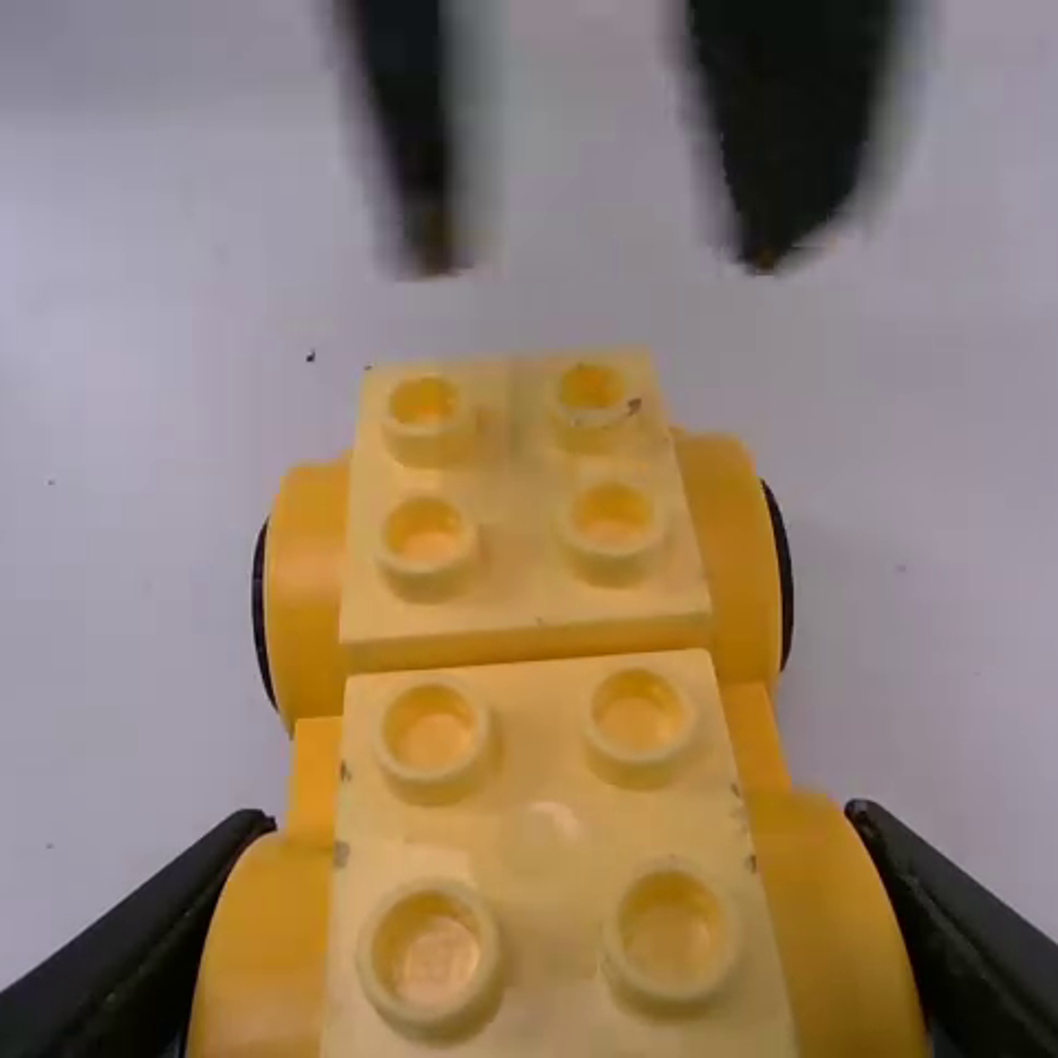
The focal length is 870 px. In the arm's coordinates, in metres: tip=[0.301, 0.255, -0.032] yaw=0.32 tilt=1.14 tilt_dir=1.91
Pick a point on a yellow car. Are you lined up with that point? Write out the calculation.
Yellow car: at (538, 847)
Where the gripper would land, going straight down: (553, 855)
Gap right in the picture ≈ 0.000 m
Gap up in the picture ≈ -0.010 m
Picture right, in the arm's axes = (cos(yaw), sin(yaw)) = (cos(0.32), sin(0.32)) = (0.949, 0.315)
Picture up, in the arm's axes = (-sin(yaw), cos(yaw)) = (-0.315, 0.949)
Move = gap right × picture right + gap up × picture up = 0.000 × (0.949, 0.315) + (-0.010) × (-0.315, 0.949) = (0.003, -0.009) m
New position = tip + move = (0.301, 0.255) + (0.003, -0.009) = (0.304, 0.246) m
Length of the move = √(0.003² + (-0.009)²) = 0.009 m
Lined up (within 0.02 m)? 0.009 < 0.02, so yes
